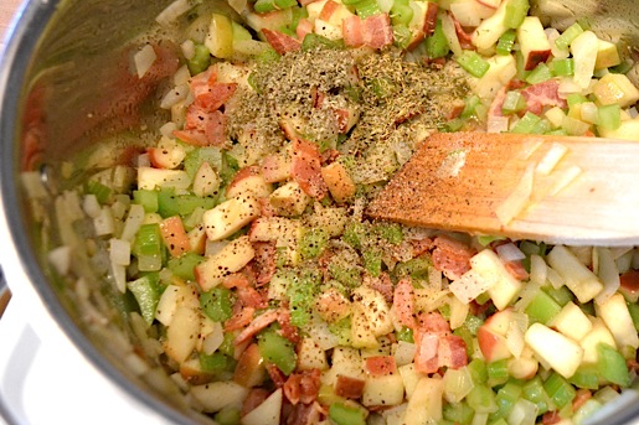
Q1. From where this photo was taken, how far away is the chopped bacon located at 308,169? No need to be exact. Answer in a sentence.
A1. The distance between the lens and the chopped bacon located at 308,169 is 40 cm.

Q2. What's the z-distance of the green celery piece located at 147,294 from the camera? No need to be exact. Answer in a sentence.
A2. Looking through the camera, the green celery piece located at 147,294 is about 38 cm away.

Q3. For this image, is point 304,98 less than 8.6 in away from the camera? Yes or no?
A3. no

